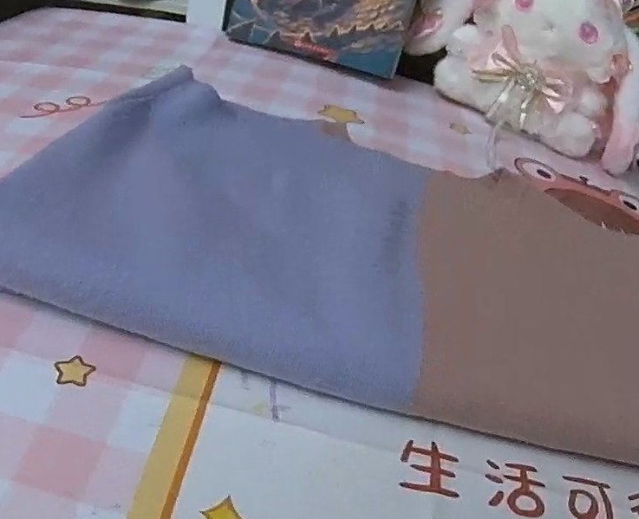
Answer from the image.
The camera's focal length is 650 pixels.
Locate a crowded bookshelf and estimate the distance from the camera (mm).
No crowded bookshelf visible
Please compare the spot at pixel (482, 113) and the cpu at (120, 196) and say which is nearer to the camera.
Cpu not visible
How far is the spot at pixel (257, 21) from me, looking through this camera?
Approximately 577 millimetres
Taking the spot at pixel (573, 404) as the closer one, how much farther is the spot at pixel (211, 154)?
Approximately 94 millimetres
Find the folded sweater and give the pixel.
(342, 277)
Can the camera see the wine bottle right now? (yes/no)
No
